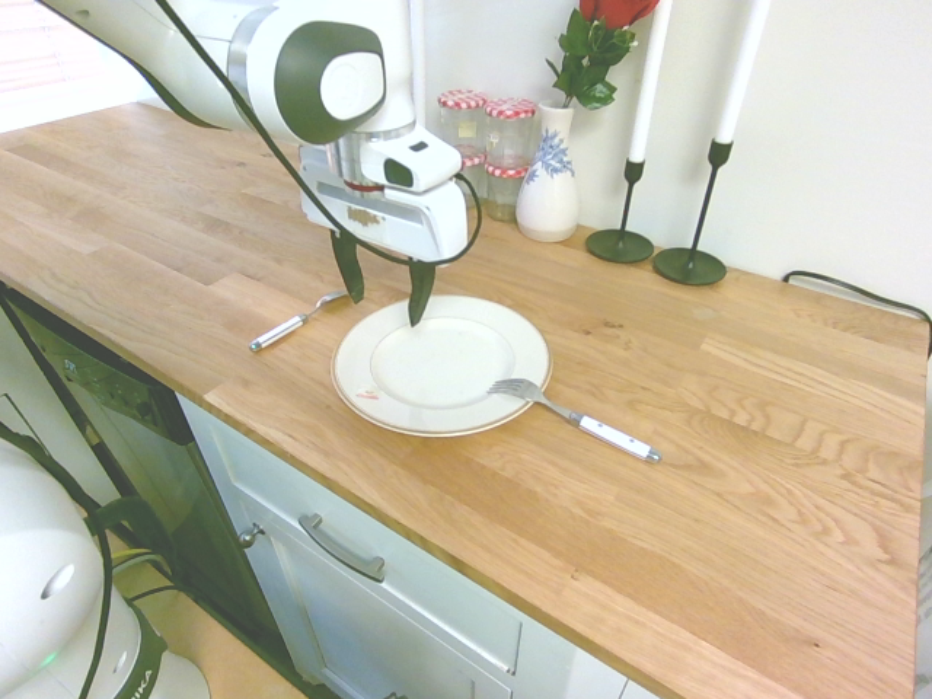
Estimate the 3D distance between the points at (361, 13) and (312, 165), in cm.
18.3
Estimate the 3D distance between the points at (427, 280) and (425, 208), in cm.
10.6
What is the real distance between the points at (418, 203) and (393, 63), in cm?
11.5
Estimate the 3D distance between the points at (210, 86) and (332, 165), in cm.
13.0
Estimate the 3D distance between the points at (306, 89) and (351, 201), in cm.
18.7
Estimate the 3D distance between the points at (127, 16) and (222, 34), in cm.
6.0
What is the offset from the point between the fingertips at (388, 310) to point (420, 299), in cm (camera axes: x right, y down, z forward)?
4.2, -0.9, -5.1
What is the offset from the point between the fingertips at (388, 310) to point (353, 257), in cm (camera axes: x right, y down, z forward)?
-3.6, -5.9, -2.4
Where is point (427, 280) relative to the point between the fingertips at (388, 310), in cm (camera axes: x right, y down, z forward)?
5.0, -2.9, -5.9
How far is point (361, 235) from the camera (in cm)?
60.1
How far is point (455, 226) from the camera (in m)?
0.544
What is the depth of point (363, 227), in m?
0.593
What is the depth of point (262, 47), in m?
0.395
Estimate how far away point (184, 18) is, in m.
0.426
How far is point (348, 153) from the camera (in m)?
0.516
